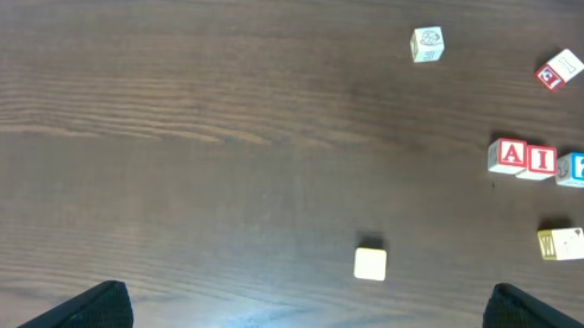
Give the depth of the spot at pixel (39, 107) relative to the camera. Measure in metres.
The depth is 0.509 m.
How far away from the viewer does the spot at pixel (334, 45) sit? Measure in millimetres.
Maybe 485 mm.
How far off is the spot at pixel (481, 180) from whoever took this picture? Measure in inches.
16.8 in, roughly.
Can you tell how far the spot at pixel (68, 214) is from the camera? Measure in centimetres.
Maybe 47.0 cm.
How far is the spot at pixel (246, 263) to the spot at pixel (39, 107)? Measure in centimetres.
Estimated: 34.2 cm.
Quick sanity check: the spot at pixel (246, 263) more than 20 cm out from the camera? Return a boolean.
true
